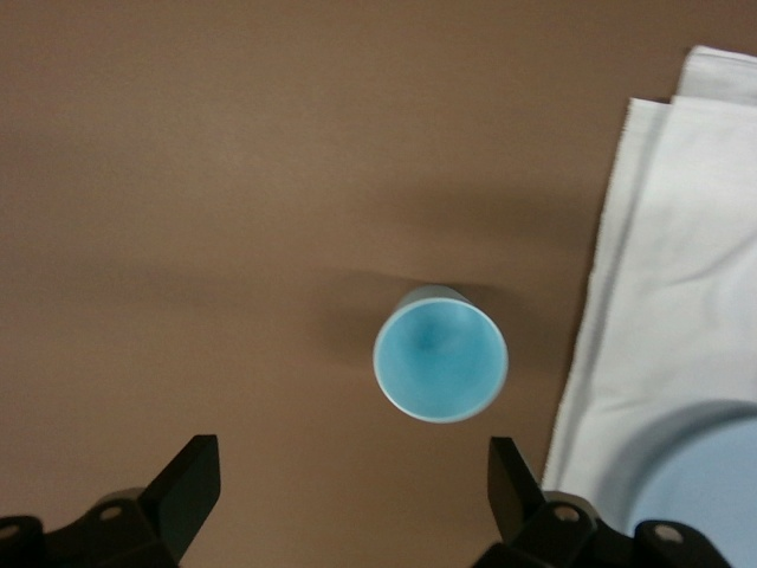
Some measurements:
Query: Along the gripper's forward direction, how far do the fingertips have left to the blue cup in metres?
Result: 0.184
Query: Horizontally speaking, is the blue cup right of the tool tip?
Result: yes
